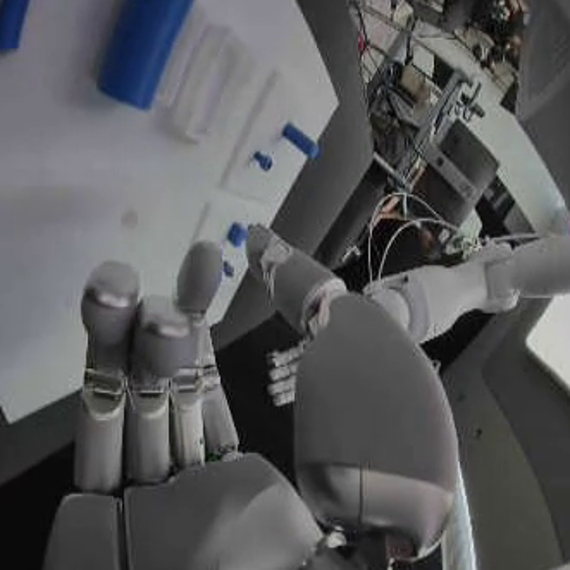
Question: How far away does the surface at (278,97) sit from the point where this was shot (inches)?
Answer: 8.3 inches.

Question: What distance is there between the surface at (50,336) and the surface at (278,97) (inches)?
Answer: 11.3 inches.

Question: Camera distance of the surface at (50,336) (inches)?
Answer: 5.2 inches.

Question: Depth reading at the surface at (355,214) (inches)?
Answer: 52.7 inches.

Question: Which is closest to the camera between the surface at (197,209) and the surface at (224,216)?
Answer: The surface at (197,209).

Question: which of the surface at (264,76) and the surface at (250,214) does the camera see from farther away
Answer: The surface at (250,214).

